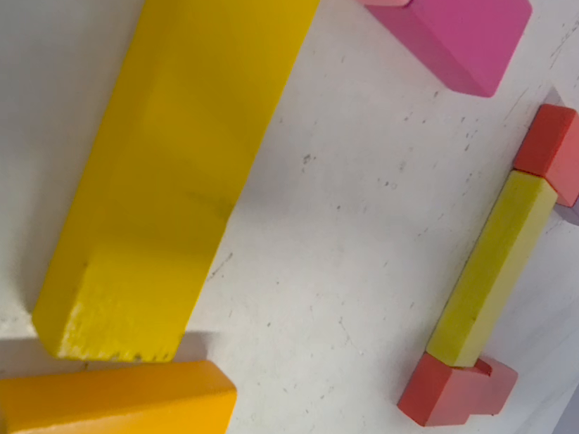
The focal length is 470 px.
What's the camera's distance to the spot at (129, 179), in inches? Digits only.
3.2
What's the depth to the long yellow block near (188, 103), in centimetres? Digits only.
8.4
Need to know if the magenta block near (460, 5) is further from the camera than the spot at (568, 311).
No.
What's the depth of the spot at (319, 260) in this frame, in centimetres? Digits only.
15.7
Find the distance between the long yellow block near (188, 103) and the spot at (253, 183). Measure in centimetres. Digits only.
4.2
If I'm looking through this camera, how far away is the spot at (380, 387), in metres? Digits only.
0.226
